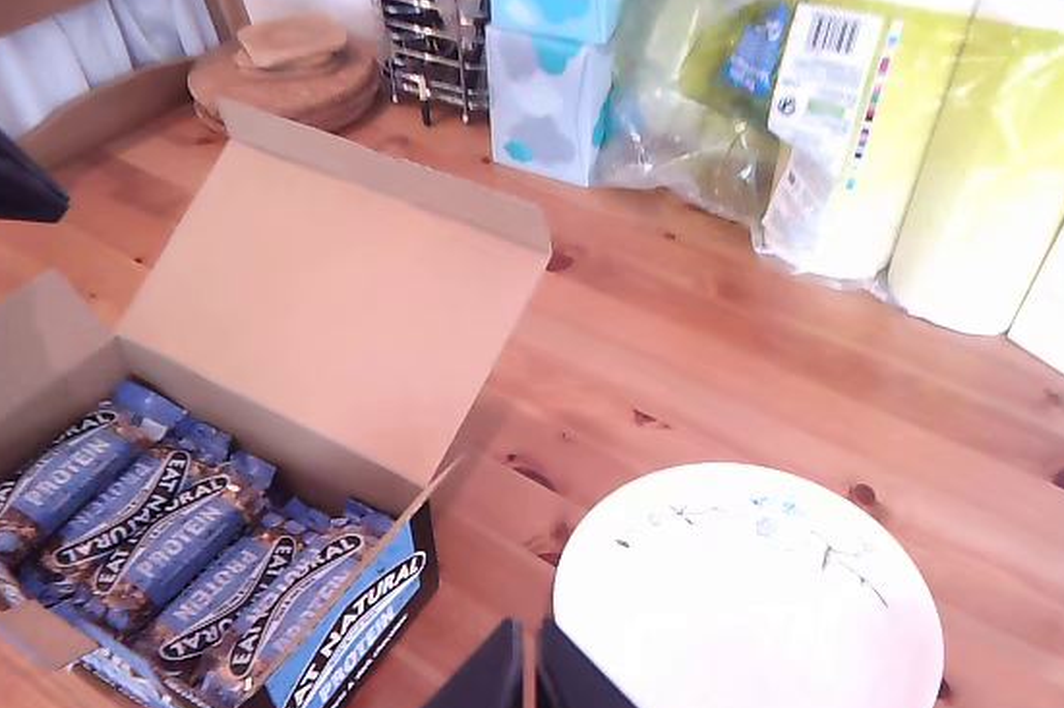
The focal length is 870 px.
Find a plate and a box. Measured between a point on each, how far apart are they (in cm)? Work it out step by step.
Plate: pixel (761, 618), depth ≈ 47.6 cm
Box: pixel (296, 318), depth ≈ 48.3 cm
Difference across the image ≈ 30.2 cm
Depth difference = 48.3 − 47.6 = 0.7 cm
Distance = √(difference across the image² + depth difference²) = √(30.2² + 0.7²) = 30.2 cm
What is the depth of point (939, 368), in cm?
61.8
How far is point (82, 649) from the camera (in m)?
0.402
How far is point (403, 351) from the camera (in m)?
0.461
